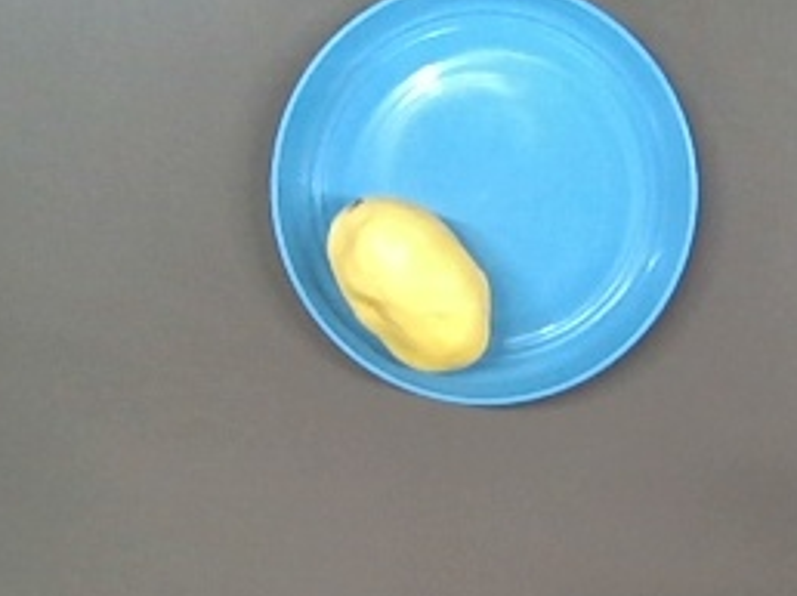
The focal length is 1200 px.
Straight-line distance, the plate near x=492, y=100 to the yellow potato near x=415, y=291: 4.2 inches.
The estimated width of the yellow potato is 2.2 inches.
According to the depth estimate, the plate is 22.4 inches from the camera.
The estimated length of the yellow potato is 3.5 inches.
